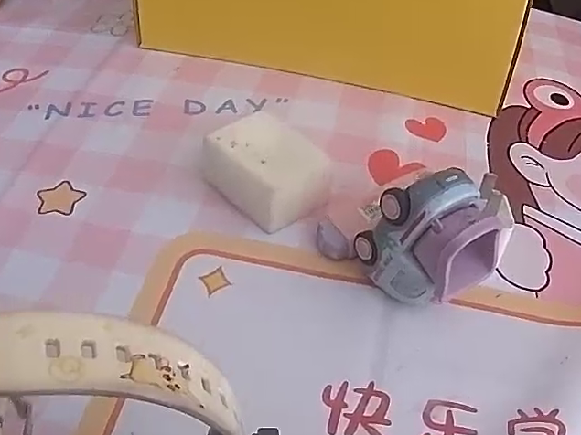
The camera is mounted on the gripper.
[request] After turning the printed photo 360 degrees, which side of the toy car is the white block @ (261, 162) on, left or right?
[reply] Left.
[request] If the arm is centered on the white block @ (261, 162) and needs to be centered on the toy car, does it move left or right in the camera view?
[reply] Right.
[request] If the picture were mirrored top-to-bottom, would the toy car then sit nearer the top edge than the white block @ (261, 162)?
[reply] Yes.
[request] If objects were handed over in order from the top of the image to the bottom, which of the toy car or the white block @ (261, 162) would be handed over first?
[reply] The white block.
